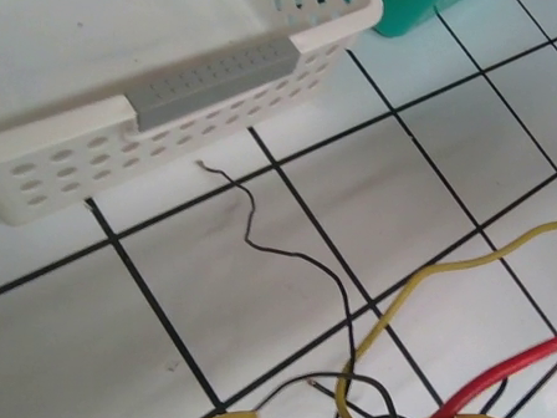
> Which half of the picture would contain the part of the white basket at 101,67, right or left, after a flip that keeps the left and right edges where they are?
left
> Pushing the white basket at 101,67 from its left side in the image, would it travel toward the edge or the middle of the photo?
the middle
